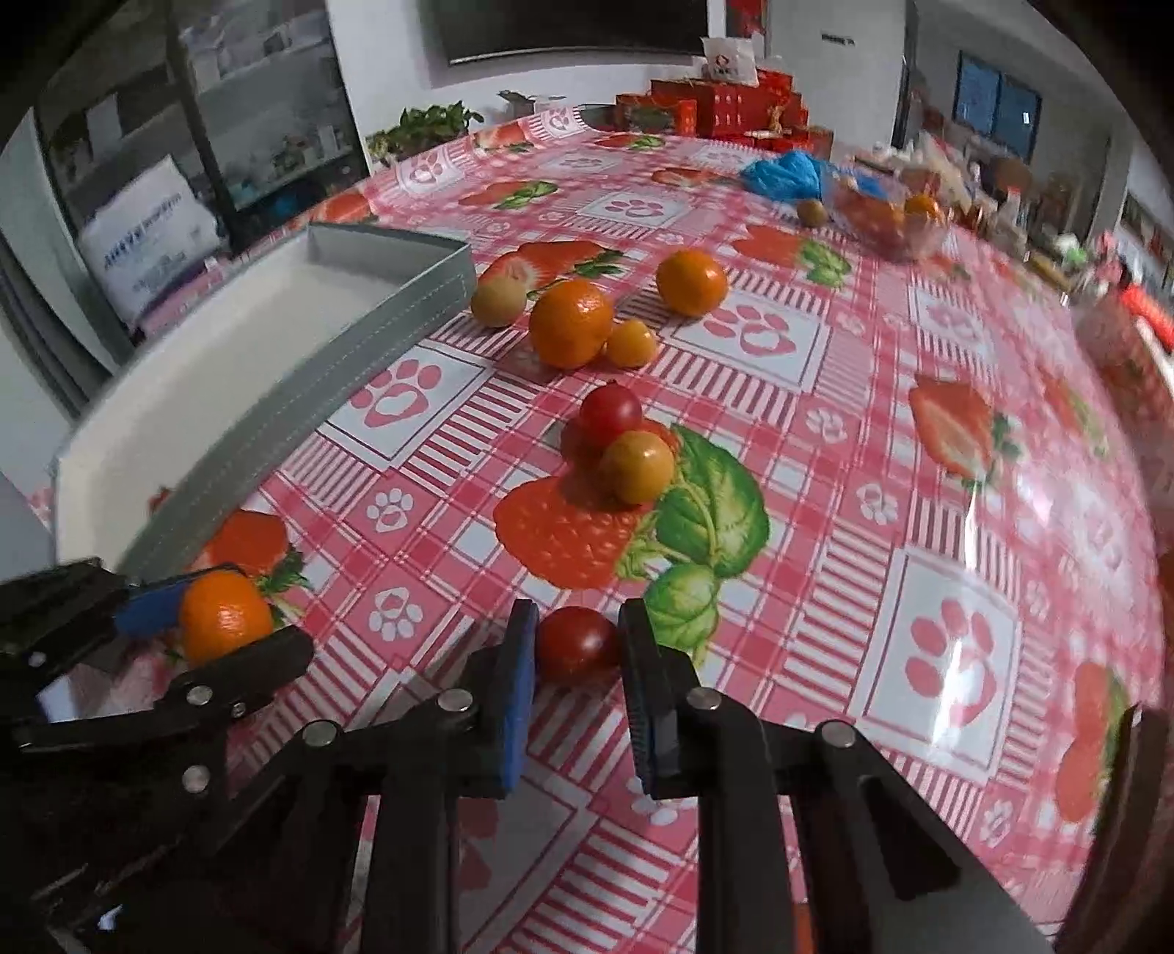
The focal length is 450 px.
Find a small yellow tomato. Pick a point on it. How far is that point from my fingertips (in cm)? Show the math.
Where the fingertips would meet: pixel (579, 625), depth ≈ 12.9 cm
Small yellow tomato: pixel (632, 343), depth ≈ 17.9 cm
Forward = object depth − fingertip depth = 17.9 − 12.9 = 5.0 cm
Right of the fingertips ≈ 2.2 cm
Down from the fingertips ≈ -10.2 cm
Straight-line distance = √(forward² + right² + down²) = √(5.0² + 2.2² + (-10.2)²) = 11.6 cm
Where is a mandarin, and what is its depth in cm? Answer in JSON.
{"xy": [571, 323], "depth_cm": 16.7}
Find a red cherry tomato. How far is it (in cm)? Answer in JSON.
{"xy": [577, 641], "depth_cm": 11.1}
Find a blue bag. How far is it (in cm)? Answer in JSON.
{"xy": [782, 177], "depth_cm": 30.8}
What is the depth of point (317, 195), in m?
1.030
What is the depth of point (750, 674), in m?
0.117
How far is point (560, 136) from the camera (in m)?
0.461
